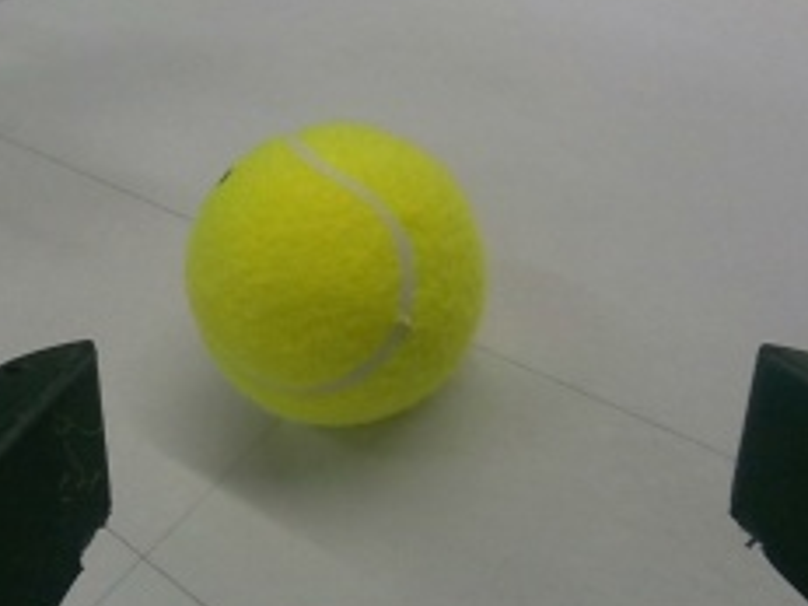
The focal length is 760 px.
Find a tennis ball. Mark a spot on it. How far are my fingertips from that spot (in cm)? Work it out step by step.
Where the fingertips would meet: at (408, 387), depth: about 11.2 cm
Tennis ball: at (341, 274), depth: about 14.2 cm
Forward = object depth - fingertip depth = 14.2 - 11.2 = 3.0 cm
Right of the fingertips: about -1.0 cm
Down from the fingertips: about -1.9 cm
Distance = sqrt(forward^2 + right^2 + down^2) = sqrt(3.0^2 + (-1.0)^2 + (-1.9)^2) = 3.7 cm
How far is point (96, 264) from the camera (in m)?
0.243
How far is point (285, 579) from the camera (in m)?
0.160
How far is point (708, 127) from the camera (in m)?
0.257
